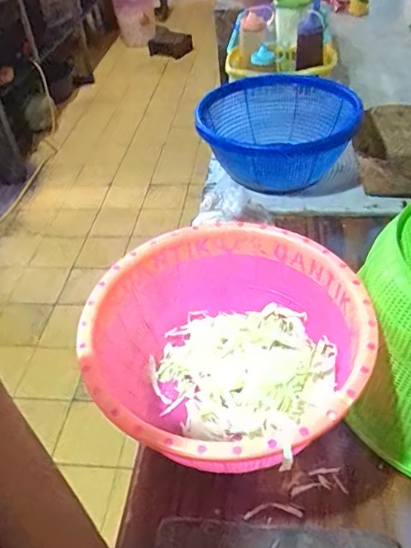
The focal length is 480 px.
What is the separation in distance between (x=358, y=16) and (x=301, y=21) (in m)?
0.383

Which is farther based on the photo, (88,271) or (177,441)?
(88,271)

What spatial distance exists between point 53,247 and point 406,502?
1.650 m

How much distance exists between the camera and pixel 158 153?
248.3 cm

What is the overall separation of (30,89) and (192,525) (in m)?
2.490

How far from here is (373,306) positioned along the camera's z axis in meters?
0.512

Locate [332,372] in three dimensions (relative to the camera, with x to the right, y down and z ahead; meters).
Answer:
(0.150, 0.116, 0.566)

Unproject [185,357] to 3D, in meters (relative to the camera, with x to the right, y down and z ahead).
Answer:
(-0.027, 0.113, 0.657)

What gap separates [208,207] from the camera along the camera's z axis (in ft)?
2.715

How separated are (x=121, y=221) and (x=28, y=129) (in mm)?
878

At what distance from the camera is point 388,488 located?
0.527m

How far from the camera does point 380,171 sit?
2.698ft

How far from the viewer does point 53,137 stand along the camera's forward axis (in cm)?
250.0

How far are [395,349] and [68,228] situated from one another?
1.712 meters

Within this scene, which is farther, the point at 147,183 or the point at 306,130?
the point at 147,183

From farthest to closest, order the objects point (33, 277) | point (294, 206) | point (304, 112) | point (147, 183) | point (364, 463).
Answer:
point (147, 183) → point (33, 277) → point (304, 112) → point (294, 206) → point (364, 463)

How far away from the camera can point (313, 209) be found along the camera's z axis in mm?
872

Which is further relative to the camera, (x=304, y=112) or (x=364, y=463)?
(x=304, y=112)

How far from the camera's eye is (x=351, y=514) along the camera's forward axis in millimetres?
518

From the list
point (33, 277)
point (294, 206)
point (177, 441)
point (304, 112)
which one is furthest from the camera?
point (33, 277)

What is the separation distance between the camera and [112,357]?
59.6 centimetres

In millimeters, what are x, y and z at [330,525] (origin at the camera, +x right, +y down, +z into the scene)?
(131, 263, 508)

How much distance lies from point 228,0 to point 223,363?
1.683 meters
